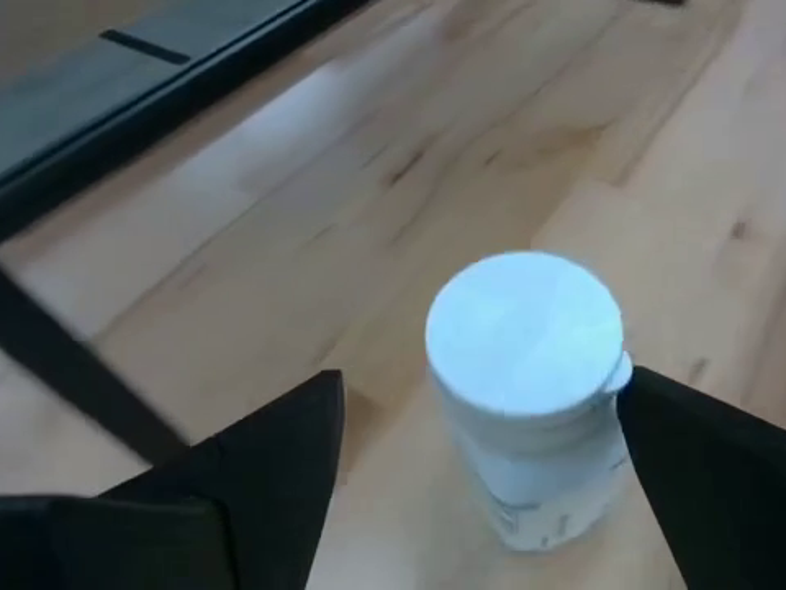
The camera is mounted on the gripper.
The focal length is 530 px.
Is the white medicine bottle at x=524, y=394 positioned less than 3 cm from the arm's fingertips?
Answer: yes
